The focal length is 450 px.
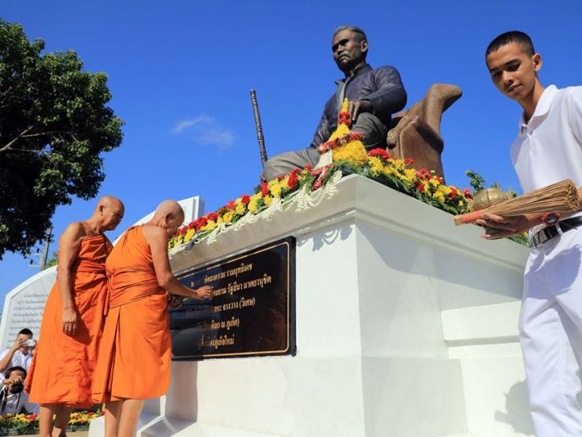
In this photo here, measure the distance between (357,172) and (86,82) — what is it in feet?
39.8

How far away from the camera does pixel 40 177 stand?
482 inches

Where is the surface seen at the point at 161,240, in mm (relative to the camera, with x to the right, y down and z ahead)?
(-943, 158, 3247)

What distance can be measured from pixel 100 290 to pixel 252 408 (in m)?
1.54

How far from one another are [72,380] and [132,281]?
829mm

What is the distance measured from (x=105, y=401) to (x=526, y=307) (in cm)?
264

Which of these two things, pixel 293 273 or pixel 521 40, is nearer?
pixel 521 40

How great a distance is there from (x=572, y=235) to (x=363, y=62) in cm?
365

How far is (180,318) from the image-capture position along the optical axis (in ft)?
13.4

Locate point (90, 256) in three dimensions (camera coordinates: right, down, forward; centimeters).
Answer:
(-159, 30, 354)

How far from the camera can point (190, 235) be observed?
420cm

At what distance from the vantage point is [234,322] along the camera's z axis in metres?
3.26

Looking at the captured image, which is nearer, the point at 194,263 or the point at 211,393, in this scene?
the point at 211,393

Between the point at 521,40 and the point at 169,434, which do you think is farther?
the point at 169,434

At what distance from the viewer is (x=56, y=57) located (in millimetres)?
12082

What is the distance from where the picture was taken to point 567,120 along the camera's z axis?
1.60 meters

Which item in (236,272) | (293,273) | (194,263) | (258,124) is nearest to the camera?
(293,273)

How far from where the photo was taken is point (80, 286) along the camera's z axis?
342cm

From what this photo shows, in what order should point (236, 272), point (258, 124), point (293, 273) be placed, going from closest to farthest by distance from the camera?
point (293, 273), point (236, 272), point (258, 124)

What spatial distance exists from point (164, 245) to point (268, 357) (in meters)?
1.11

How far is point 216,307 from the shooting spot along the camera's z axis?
11.6 feet

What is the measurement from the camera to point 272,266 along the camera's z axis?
3046mm

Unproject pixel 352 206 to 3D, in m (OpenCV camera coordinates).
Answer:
(0.35, -0.07, 2.53)
